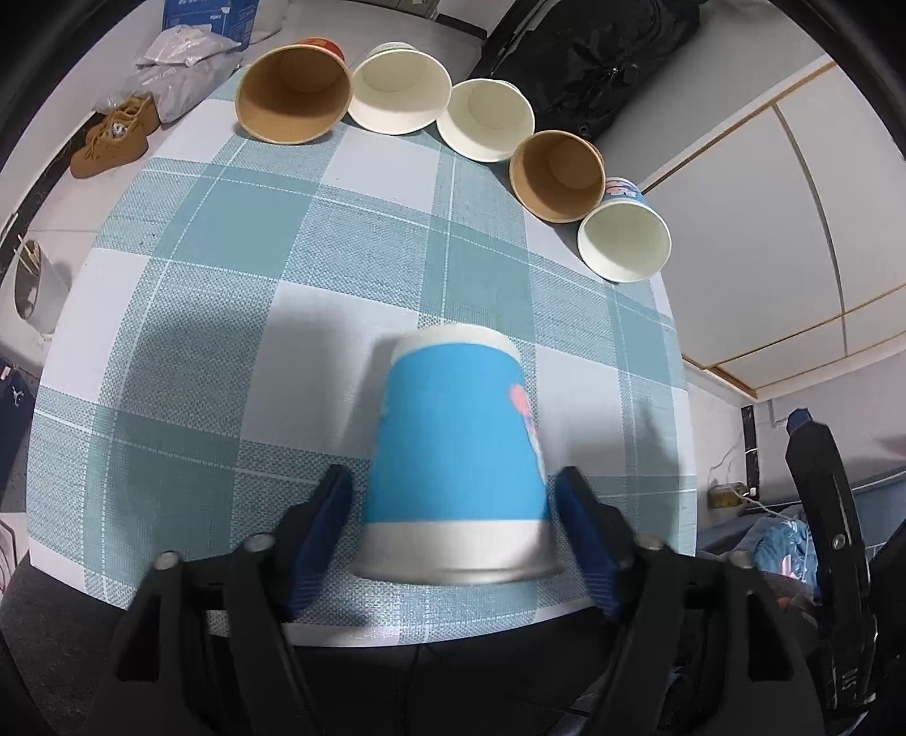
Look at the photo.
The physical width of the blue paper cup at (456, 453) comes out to 5.6 cm.
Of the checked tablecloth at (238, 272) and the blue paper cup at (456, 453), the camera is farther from the checked tablecloth.
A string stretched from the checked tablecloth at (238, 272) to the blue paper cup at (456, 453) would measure 13.0 cm.
